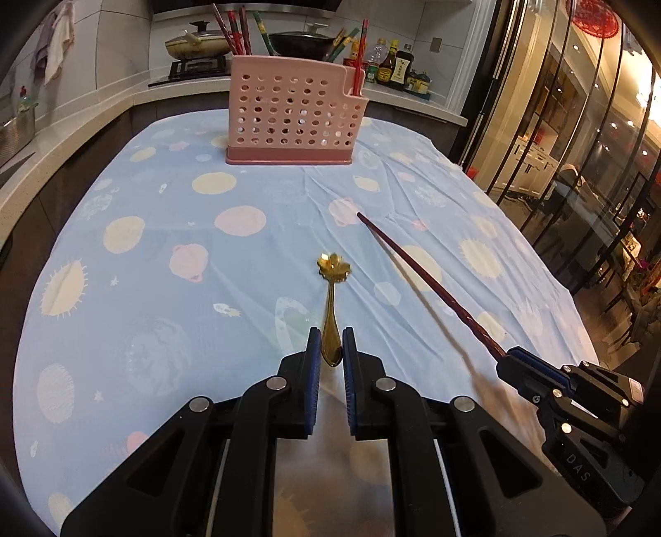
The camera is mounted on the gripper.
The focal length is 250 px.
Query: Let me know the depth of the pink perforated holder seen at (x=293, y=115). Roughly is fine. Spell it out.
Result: twenty-seven centimetres
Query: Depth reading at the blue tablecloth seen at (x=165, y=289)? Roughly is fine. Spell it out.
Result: sixteen centimetres
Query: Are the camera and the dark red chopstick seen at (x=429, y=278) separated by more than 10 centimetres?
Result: yes
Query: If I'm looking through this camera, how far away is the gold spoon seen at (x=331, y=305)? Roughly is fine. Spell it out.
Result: eighteen centimetres
